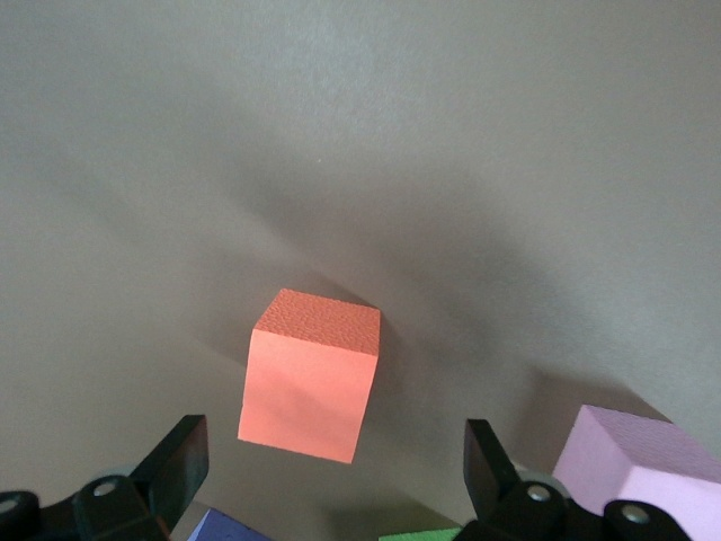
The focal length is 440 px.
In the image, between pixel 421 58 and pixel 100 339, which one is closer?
pixel 421 58

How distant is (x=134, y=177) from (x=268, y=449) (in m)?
0.190

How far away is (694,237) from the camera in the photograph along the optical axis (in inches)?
9.51

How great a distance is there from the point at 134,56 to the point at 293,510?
299 mm

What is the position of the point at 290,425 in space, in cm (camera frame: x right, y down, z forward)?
(-3.7, 7.5, 21.7)

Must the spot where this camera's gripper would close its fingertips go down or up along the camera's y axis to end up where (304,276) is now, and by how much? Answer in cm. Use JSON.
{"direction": "up", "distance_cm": 6.1}

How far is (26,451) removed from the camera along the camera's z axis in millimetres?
301

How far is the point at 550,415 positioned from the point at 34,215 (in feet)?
1.104

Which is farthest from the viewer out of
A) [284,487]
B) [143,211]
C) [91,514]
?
[284,487]

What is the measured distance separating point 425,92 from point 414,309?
12.0 centimetres

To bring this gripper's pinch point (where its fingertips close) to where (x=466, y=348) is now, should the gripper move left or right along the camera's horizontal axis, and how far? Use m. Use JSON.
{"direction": "right", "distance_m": 0.073}

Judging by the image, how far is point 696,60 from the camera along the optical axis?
0.714ft

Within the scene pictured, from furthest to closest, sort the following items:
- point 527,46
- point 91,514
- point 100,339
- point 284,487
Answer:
point 284,487 > point 100,339 > point 527,46 > point 91,514

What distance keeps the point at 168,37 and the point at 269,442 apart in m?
0.215

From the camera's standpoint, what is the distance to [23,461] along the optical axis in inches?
11.93

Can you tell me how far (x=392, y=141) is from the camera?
0.235 meters

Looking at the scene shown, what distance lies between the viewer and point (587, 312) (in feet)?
0.840

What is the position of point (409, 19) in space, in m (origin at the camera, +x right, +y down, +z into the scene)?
(0.023, -0.129, 0.218)

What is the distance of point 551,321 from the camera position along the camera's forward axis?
259 mm

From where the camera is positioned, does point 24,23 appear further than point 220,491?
No

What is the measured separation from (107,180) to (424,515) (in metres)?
0.295

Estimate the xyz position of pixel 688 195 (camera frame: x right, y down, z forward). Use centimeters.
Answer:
(17.7, -4.3, 23.6)

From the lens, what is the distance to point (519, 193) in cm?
23.9

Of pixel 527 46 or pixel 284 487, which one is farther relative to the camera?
pixel 284 487

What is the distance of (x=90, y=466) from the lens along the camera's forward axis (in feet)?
0.991

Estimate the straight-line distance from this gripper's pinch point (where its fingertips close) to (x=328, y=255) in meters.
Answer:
0.116

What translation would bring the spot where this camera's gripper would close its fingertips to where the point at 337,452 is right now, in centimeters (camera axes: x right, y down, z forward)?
(-0.3, 2.7, 5.6)
